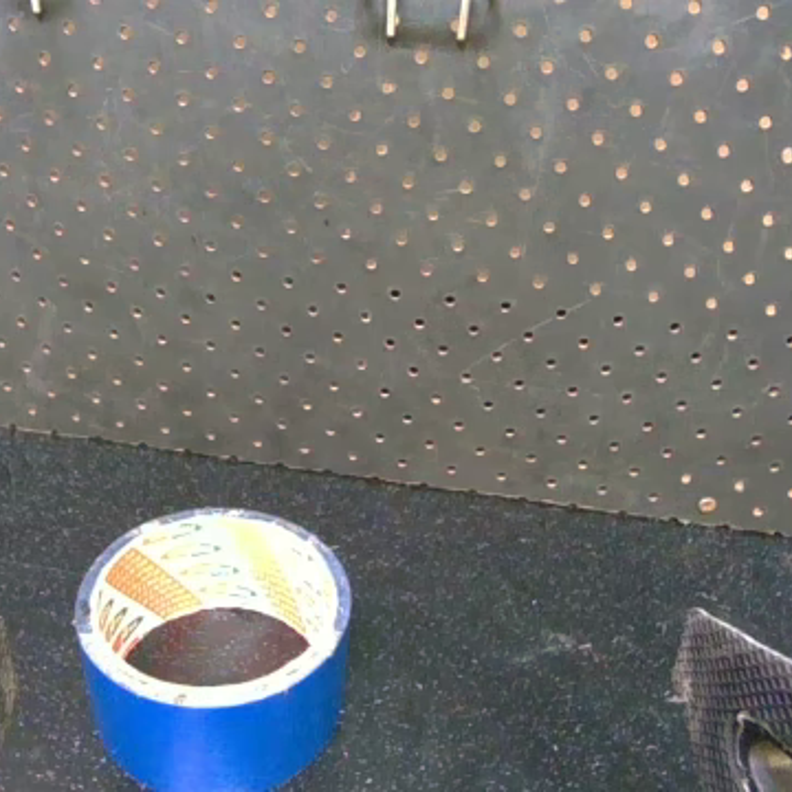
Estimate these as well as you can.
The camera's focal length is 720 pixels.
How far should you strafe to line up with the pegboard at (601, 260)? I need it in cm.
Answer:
Estimate: 10.9cm to the right.
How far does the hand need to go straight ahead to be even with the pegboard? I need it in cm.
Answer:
About 24.0cm, forward only.
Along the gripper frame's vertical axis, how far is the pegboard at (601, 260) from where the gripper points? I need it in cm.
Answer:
The TCP, moving up or down in the gripper's own frame to center on the pegboard at (601, 260), needs to go 2.2cm down.
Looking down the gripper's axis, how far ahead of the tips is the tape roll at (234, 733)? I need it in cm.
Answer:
About 6.7cm, forward only.
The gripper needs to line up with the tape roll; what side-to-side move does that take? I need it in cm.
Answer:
Around 3.5cm to the left.
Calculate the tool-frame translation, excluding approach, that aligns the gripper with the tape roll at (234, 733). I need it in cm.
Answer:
It's 3.5cm to the left and 11.3cm down in the gripper's frame.
